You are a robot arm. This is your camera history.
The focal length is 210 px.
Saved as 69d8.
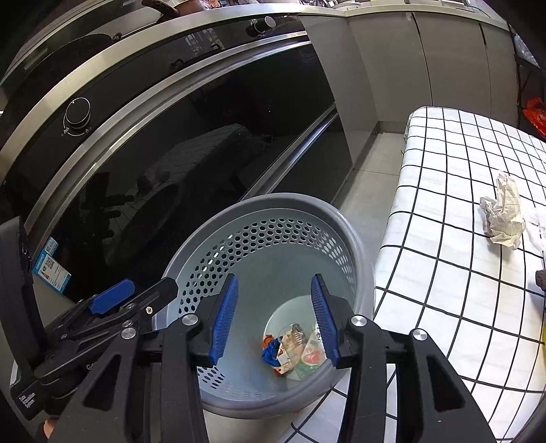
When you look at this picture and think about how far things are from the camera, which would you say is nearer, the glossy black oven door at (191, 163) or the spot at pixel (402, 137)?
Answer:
Pretty sure it's the glossy black oven door at (191, 163).
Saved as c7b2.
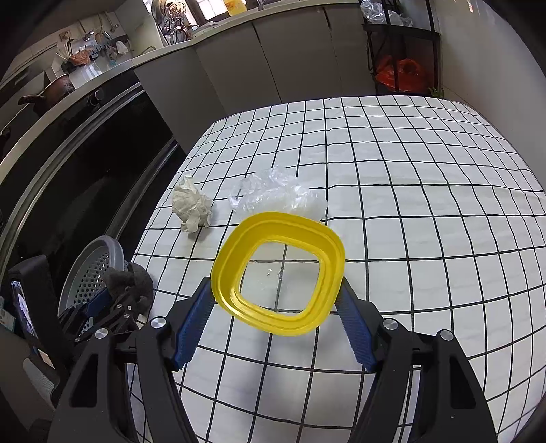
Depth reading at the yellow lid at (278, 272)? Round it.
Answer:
Depth: 0.19 m.
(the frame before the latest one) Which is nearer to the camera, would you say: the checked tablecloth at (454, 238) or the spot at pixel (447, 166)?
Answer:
The checked tablecloth at (454, 238), by the look of it.
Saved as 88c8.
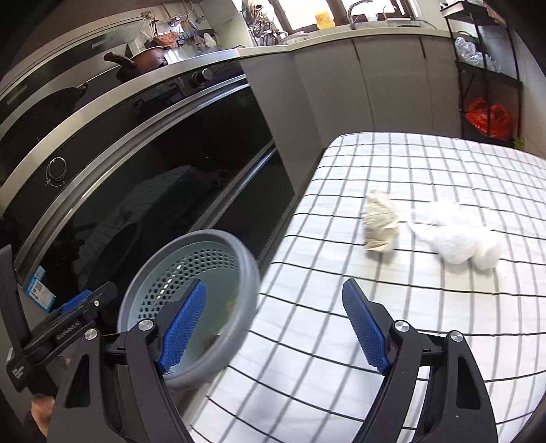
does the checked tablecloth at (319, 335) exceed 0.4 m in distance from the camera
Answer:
No.
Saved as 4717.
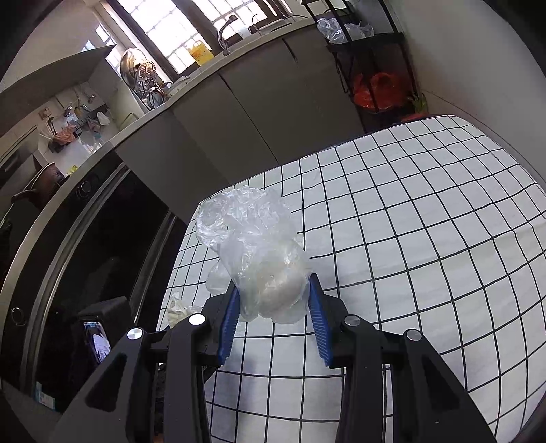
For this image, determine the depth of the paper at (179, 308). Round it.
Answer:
0.24 m or so.
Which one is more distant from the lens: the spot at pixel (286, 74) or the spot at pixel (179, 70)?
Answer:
The more distant is the spot at pixel (179, 70).
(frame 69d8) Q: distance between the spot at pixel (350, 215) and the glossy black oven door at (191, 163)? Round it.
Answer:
Roughly 0.63 m in a straight line.
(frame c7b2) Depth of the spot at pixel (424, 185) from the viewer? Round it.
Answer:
Approximately 0.19 m.
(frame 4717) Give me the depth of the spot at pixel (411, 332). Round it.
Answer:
It's 0.06 m away.
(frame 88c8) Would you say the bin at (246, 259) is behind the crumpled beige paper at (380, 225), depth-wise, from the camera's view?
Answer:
Yes.
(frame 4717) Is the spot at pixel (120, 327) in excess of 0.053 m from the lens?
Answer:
Yes.
